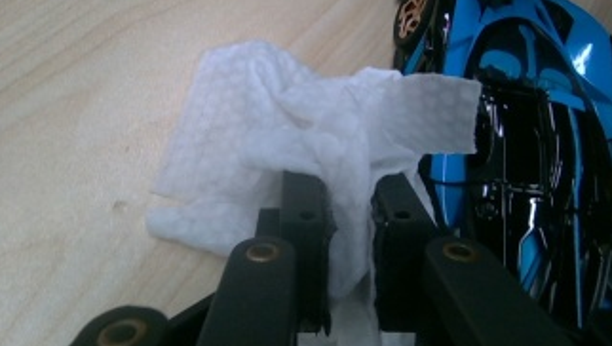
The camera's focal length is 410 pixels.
**Question:** What's the depth to the spot at x=200, y=297?
**Answer:** about 10.1 cm

**Question:** camera to the spot at x=73, y=71 distance pls
**Answer:** about 10.3 cm

**Question:** closer one? the spot at x=196, y=234 / the spot at x=479, y=274
**Answer:** the spot at x=479, y=274

**Question:** Would you say the spot at x=160, y=166 lies more than 8 cm from where the camera is?
**Answer:** yep

**Question:** please estimate depth for the spot at x=151, y=267
**Answer:** about 9.9 cm

**Question:** Compute the depth of the spot at x=478, y=76 in camera coordinates.
**Answer:** about 11.1 cm

